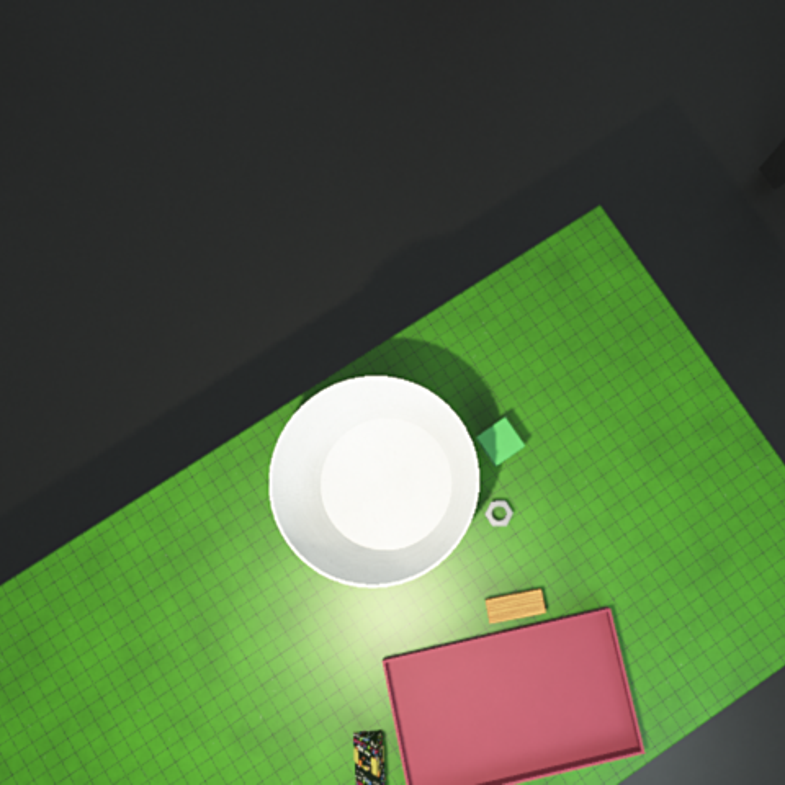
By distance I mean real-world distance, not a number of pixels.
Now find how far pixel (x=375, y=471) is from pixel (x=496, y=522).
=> 177 mm
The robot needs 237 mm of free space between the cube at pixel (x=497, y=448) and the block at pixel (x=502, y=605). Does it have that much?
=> no
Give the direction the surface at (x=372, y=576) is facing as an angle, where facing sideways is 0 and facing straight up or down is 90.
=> 11°
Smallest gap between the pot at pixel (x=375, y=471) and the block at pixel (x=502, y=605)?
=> 105 mm
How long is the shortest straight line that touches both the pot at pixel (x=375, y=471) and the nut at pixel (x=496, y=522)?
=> 45 mm
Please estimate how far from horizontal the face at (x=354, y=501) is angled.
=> 0°
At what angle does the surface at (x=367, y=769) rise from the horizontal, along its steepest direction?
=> 60°
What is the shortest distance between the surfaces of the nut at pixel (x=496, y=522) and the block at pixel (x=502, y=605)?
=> 89 mm
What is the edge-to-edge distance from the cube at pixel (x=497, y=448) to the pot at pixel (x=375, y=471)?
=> 34 mm
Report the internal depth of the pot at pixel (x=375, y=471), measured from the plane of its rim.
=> 147 mm
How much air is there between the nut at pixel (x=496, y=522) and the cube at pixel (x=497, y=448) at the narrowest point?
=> 47 mm
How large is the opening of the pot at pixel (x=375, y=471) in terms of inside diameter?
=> 241 mm
